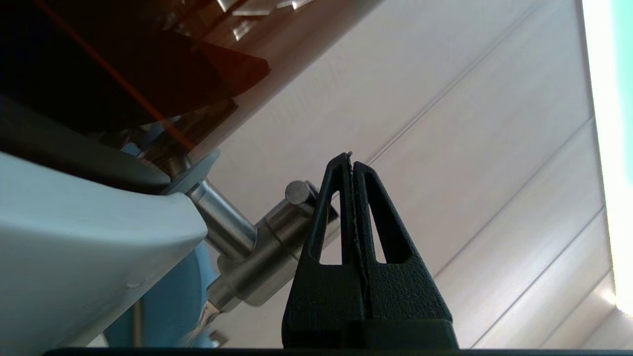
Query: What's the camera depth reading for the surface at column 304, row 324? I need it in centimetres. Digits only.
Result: 7.2
